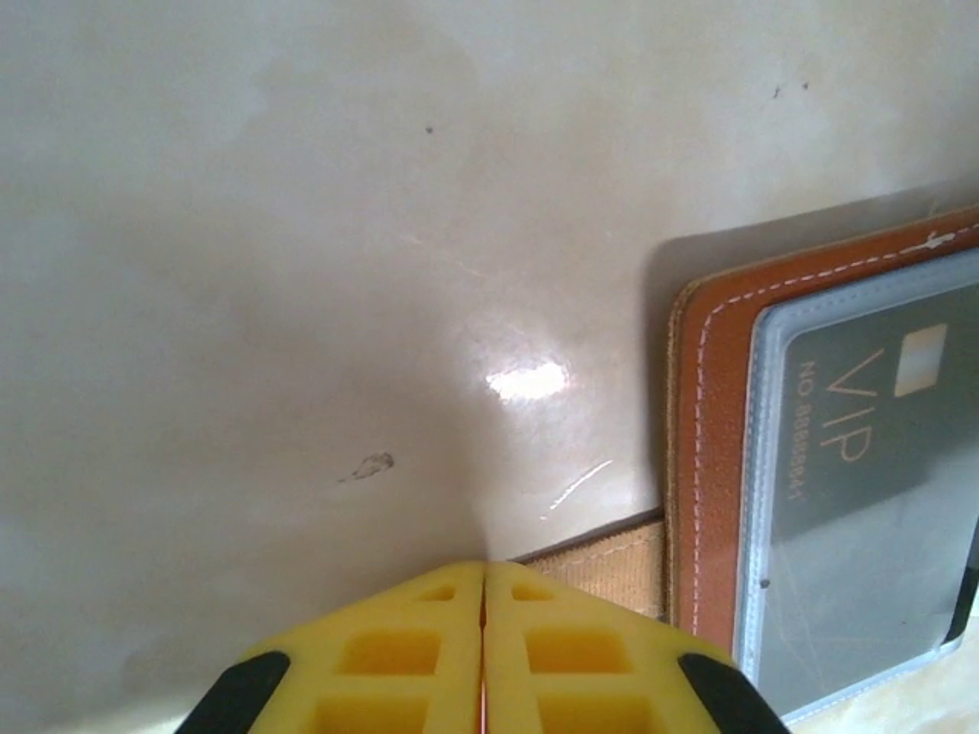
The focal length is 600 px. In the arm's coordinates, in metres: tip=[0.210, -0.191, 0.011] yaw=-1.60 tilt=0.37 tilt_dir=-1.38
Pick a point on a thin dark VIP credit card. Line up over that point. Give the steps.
Thin dark VIP credit card: pixel (861, 462)
Going straight down, the gripper lands at: (482, 588)
Error right in the image ≈ 0.063 m
Error up in the image ≈ 0.017 m
Image right, in the arm's axes = (cos(yaw), sin(yaw)) = (cos(-1.60), sin(-1.60)) = (-0.029, -1.000)
Image up, in the arm's axes = (-sin(yaw), cos(yaw)) = (1.000, -0.029)
Move = error right * image right + error up * image up = 0.063 * (-0.029, -1.000) + 0.017 * (1.000, -0.029) = (0.015, -0.063) m
Goal = tip + move = (0.210, -0.191) + (0.015, -0.063) = (0.225, -0.254) m
Length of the move = sqrt(0.015^2 + (-0.063)^2) = 0.065 m
Lined up to begin with (within 0.02 m)? 0.065 >= 0.02, so no
